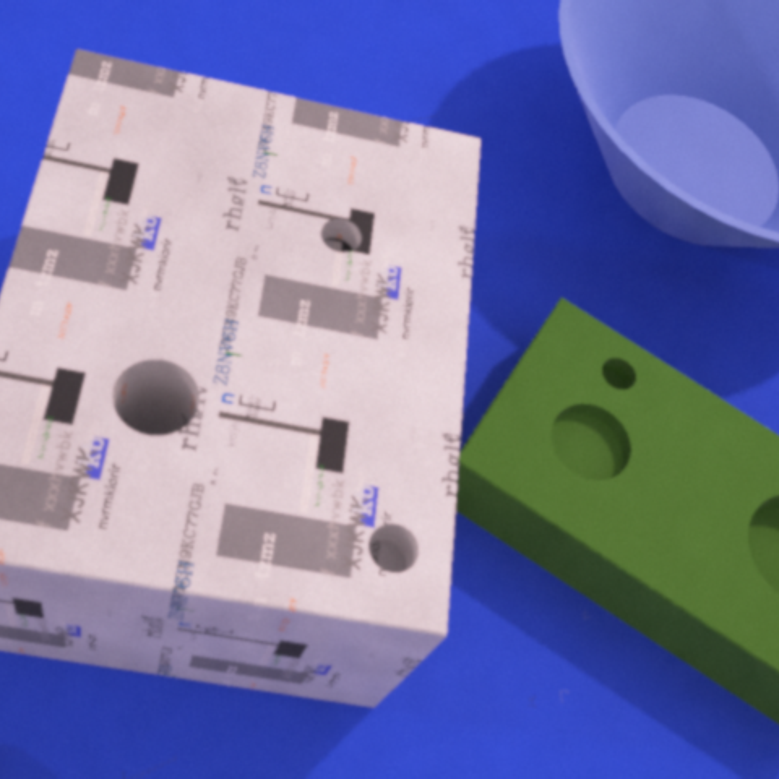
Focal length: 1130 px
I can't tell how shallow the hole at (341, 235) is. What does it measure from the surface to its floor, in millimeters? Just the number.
8

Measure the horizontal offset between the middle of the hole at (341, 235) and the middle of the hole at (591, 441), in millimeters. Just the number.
83

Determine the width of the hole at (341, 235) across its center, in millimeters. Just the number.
10

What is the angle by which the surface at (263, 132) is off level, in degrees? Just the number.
0

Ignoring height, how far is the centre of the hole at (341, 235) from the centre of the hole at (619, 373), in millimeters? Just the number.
90

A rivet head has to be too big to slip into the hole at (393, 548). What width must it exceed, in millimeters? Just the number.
11

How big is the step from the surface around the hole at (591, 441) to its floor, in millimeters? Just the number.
6

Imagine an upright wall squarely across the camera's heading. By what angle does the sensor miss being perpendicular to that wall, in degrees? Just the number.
30

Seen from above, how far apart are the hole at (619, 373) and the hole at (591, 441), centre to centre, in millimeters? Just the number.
25

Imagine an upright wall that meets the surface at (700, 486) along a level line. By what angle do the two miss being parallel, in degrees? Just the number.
90

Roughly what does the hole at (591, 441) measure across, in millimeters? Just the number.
23

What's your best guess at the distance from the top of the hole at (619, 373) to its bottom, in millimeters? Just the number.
7

